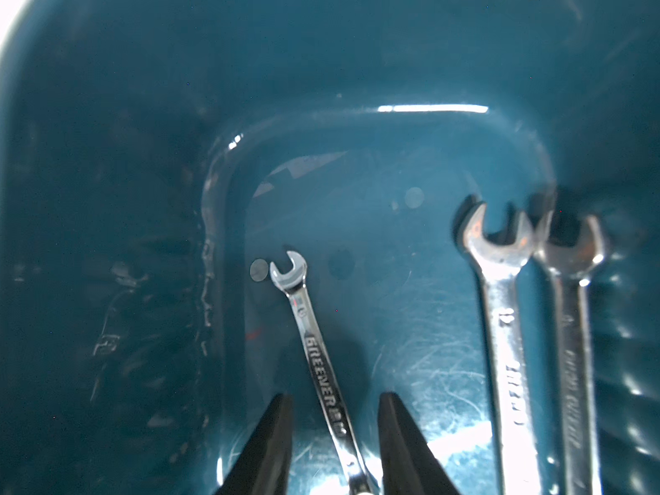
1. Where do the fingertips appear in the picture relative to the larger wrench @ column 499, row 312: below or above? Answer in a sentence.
In the picture, the fingertips are below the larger wrench @ column 499, row 312.
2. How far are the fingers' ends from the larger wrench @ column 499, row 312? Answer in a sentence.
Measured from the fingertips, the larger wrench @ column 499, row 312 is 67 mm away.
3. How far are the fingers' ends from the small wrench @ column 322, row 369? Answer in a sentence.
Measured from the fingertips, the small wrench @ column 322, row 369 is 14 mm away.
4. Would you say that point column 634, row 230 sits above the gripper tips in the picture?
Yes.
